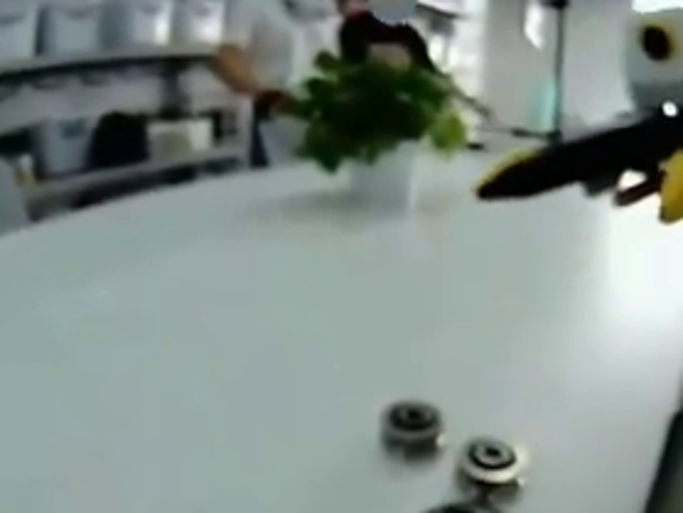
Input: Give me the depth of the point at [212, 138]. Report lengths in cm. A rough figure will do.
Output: 294 centimetres
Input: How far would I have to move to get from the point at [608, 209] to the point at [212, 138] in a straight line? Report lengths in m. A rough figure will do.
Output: 2.38 metres
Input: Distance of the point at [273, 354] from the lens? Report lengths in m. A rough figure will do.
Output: 0.44 metres
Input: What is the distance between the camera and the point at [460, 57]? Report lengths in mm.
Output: 4514 millimetres
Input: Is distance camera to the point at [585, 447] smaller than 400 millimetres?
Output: yes
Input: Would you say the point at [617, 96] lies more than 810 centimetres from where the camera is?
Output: no
